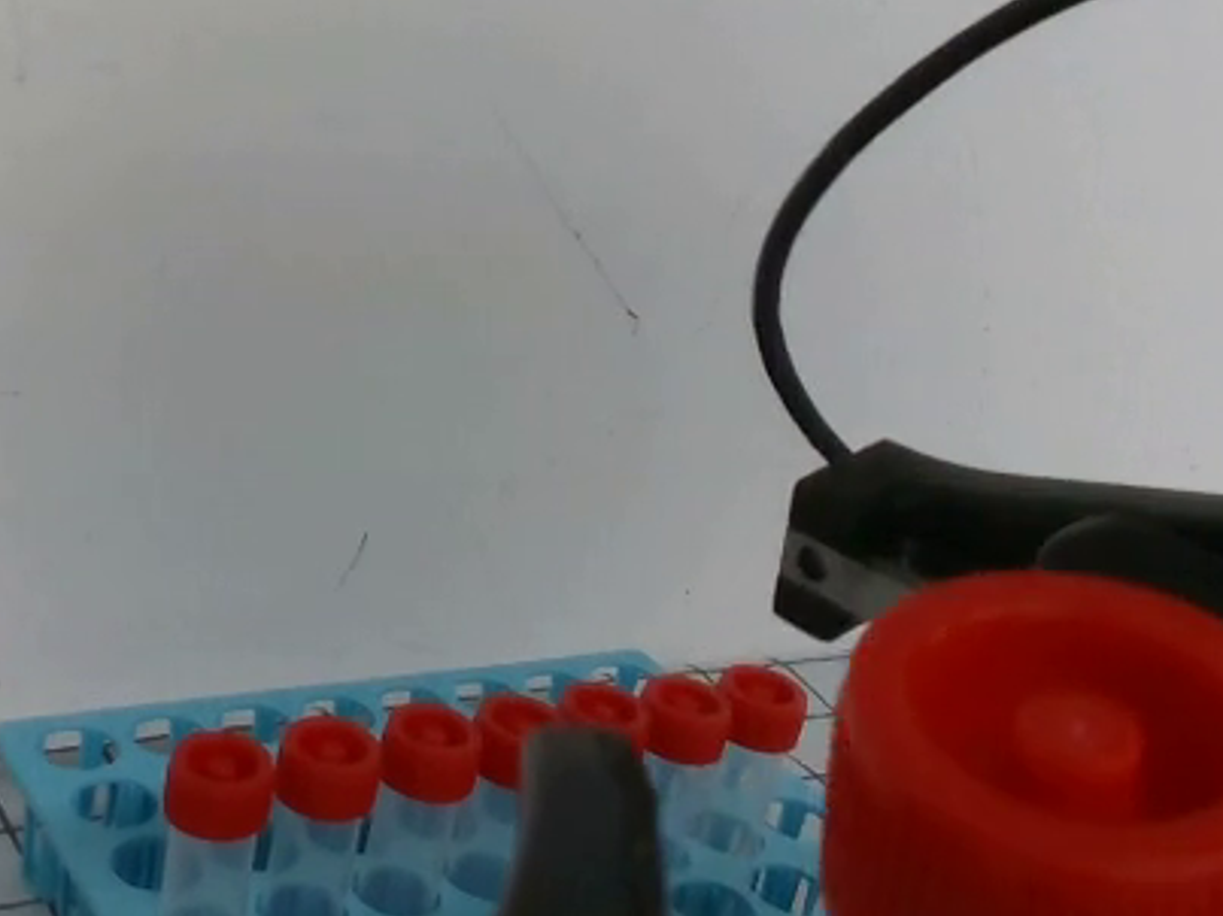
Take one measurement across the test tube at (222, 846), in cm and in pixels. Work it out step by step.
Actual size ~ 2.5 cm
Endpoints: (169, 839), (253, 851)
Size in pixels = sqrt((253 - 169)**2 + (851 - 839)**2) = 85 px
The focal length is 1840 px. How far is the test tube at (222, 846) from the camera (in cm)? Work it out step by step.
Distance = focal length * actual size / size in pixels = 1840 * 2.5 / 85 = 54.1 cm
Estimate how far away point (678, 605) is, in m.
0.86
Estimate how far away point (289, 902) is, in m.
0.57
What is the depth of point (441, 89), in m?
0.70
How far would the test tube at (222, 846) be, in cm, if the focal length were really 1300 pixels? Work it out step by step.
Distance = focal length * actual size / size in pixels = 1300 * 2.5 / 85 = 38.2 cm
